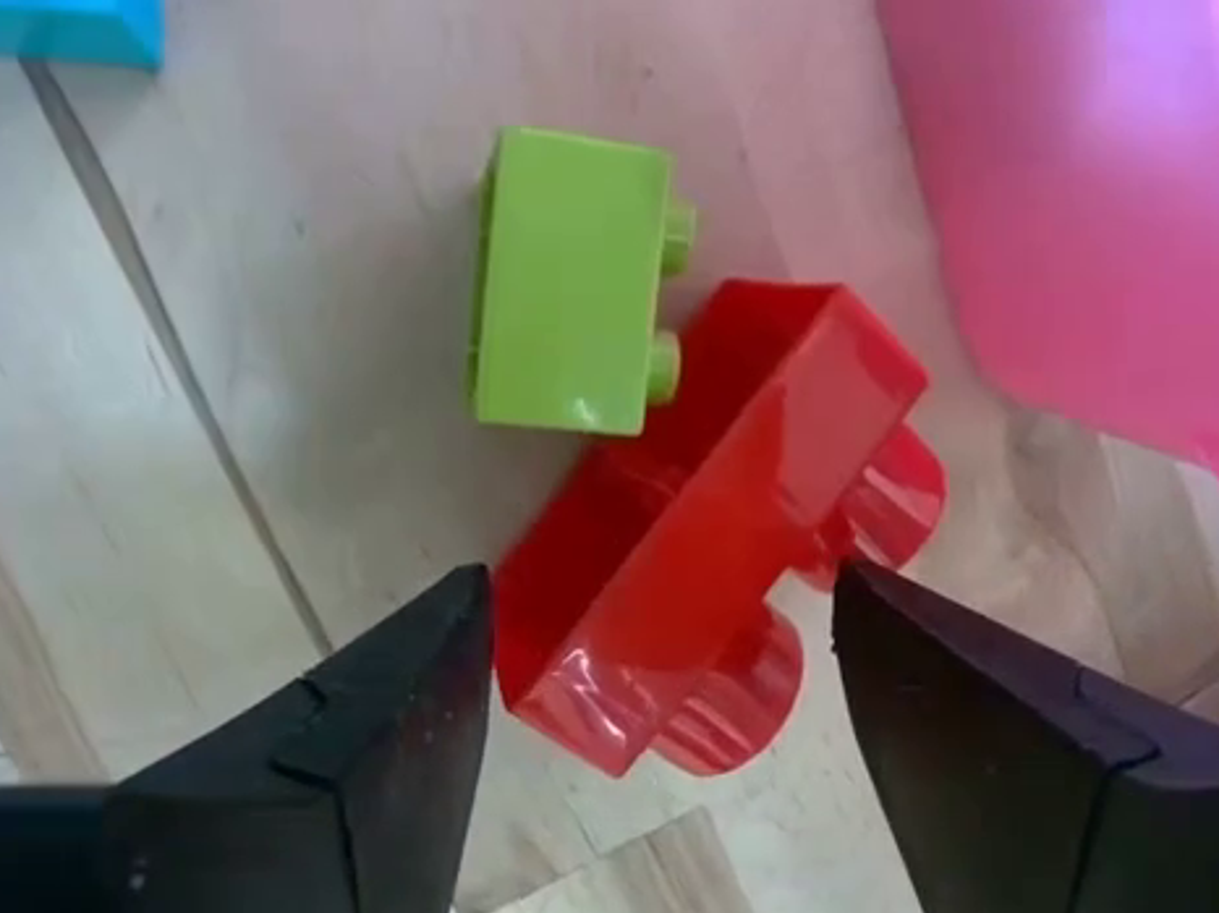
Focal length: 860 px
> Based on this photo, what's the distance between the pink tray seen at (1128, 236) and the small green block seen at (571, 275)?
Straight line: 62 mm.
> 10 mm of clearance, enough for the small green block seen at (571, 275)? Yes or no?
no
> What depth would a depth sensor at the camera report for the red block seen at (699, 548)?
About 98 mm from the camera.
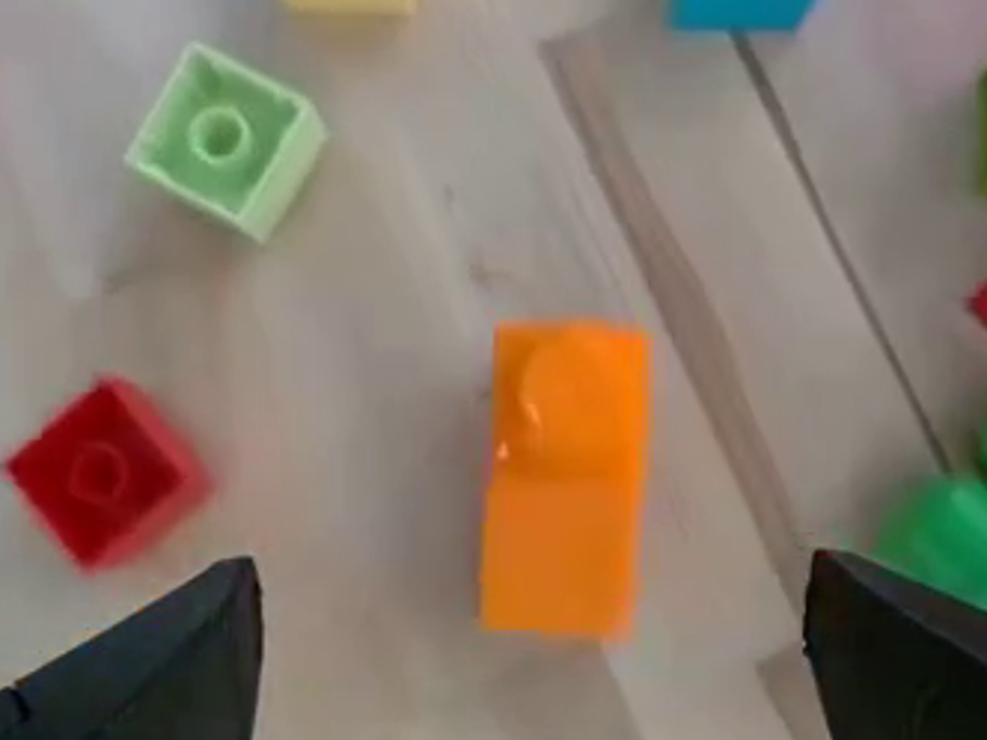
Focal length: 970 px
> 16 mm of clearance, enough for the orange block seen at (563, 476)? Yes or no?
no
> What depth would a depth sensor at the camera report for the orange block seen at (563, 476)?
About 185 mm from the camera.
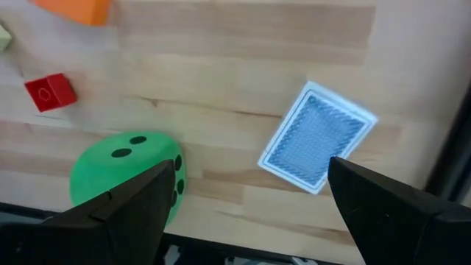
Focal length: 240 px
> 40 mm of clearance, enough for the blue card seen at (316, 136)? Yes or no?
no
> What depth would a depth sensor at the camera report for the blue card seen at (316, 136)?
About 211 mm from the camera.
